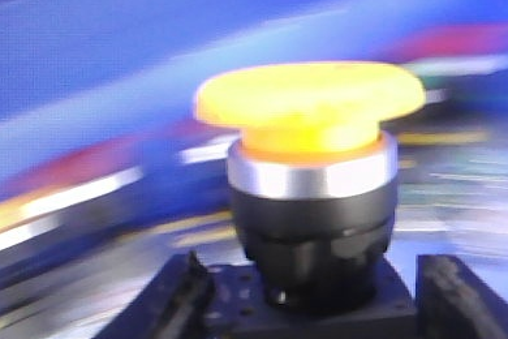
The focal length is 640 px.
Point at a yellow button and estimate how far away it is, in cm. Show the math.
Pixel: (293, 110)
Edge pixels: (195, 115), (422, 103)
Size in the image = √((422 - 195)² + (115 - 103)²) = 227 px
Real size ≈ 3.4 cm
Depth = focal length × real size / size in the image = 640 × 3.4 / 227 = 9.6 cm
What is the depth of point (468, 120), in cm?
27.4
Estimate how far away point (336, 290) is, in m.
0.099
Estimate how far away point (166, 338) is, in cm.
8.5
